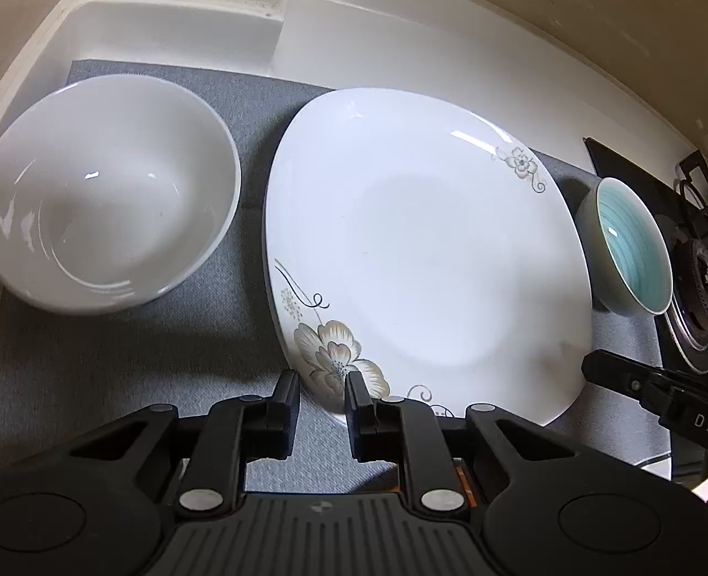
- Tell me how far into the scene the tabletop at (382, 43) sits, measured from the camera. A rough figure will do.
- 0.31m.
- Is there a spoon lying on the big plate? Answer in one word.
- No
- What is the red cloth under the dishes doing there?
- The cloth is grey; the dishes rest on it.
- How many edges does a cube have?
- Twelve edges
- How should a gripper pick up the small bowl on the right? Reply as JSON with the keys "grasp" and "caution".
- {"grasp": "pinch the rim with one finger inside and one outside", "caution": "close gently, since it could chip or slip"}
